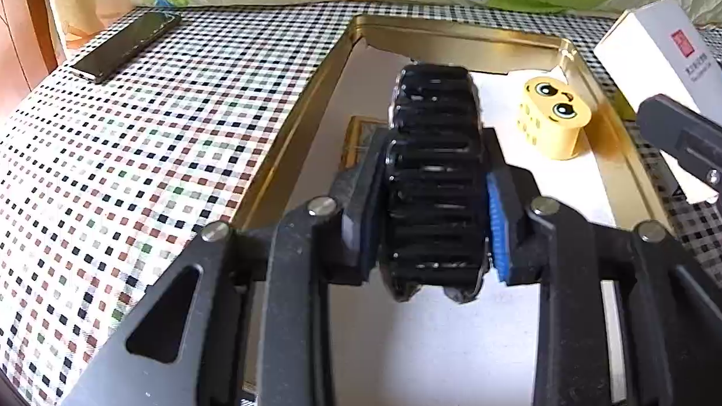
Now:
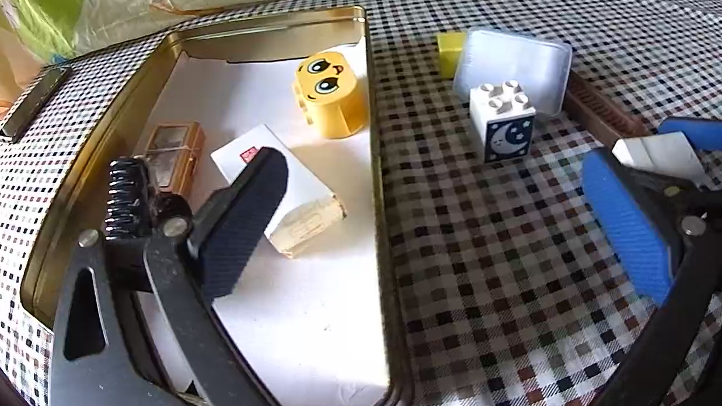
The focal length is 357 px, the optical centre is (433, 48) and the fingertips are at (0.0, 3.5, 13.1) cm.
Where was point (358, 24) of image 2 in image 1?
[560, 55]
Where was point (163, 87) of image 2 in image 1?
[342, 72]
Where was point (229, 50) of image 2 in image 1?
[413, 48]
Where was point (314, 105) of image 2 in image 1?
[554, 127]
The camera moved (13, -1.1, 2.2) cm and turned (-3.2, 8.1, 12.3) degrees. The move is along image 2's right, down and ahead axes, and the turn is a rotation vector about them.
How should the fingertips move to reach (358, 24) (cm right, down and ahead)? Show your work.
In image 1: (560, 55)
Lens distortion: small
With the camera's turn undone = (560, 55) rotated by (3.2, -8.1, -12.3) degrees = (503, 14)
Shift in x = 503 - 358 = 145 px
Pixels from centre = 503 - 433 = 70 px
Depth = (focal length * move right - pixels from centre * move ahead) / shift = (357 * 13 - 70 * 2.2) / 145 = (4641 - 154) / 145 = 4487 / 145 = 30.9 cm
Right of the camera = (x - centre x) * depth / focal length = (358 - 433) * 30.9 / 357 = -6.5 cm
Down from the camera = (y - centre y) * depth / focal length = (24 - 48) * 30.9 / 357 = -2.1 cm
Offset = (right, down, depth) - fingertips = (-6.5, -2.1, 30.9) - (0.0, 3.5, 13.1) = (-6.5, -5.6, 17.8) cm
Between the fingers? no
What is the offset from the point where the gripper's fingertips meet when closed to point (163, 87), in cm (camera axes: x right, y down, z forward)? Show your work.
In image 1: (342, 72)
Lens distortion: too large to triangulate
Depth: about 24.9 cm
Right of the camera: about -23.9 cm
Down from the camera: about 3.5 cm
Offset = (right, down, depth) - fingertips = (-23.9, 3.5, 24.9) - (0.0, 3.5, 13.1) = (-23.9, 0.0, 11.8) cm
Between the fingers? no
